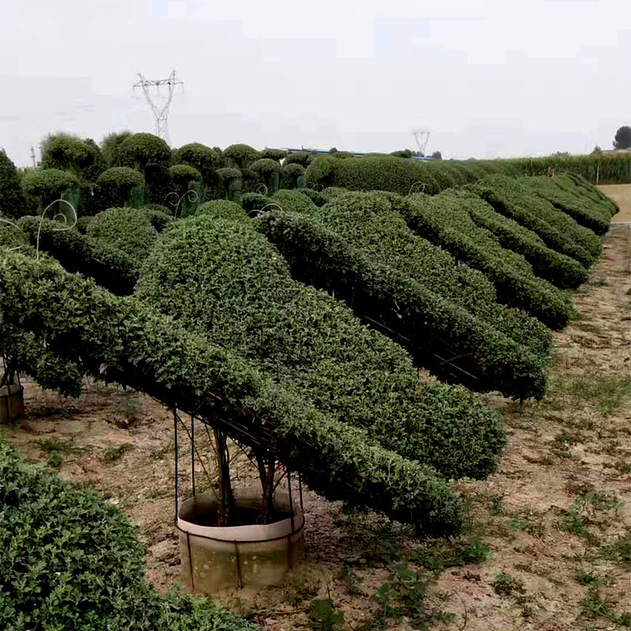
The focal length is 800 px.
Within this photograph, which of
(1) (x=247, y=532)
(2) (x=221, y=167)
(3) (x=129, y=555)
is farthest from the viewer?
(2) (x=221, y=167)

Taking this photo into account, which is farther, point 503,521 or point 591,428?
point 591,428

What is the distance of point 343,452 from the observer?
3.26 m

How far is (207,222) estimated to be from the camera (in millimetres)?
4125

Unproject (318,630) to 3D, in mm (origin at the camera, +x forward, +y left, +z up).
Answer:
(3760, -13, -1484)

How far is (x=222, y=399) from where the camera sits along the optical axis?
3123 mm

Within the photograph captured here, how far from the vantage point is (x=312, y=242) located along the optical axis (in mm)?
4715

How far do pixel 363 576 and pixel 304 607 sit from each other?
470 millimetres

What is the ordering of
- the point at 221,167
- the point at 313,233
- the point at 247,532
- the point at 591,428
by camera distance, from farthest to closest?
the point at 221,167 → the point at 591,428 → the point at 313,233 → the point at 247,532

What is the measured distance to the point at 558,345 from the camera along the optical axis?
418 inches

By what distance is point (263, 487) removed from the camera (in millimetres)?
4062

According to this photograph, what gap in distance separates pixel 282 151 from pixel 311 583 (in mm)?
20238

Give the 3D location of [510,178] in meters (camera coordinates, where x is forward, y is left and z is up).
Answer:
(19.83, -4.85, 3.40)

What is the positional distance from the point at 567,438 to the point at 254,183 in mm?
14110

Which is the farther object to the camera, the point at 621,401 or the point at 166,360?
the point at 621,401

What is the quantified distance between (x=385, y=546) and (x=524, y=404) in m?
3.65

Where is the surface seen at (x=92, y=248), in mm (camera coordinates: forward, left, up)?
(5832, 1628, 493)

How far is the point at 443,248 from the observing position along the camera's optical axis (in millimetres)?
7859

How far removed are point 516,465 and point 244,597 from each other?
296 centimetres

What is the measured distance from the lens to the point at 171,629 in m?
2.41

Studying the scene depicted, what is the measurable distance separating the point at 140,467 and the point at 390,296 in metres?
2.32

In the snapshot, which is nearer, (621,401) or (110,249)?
(110,249)

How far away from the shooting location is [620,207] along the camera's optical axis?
3788 cm
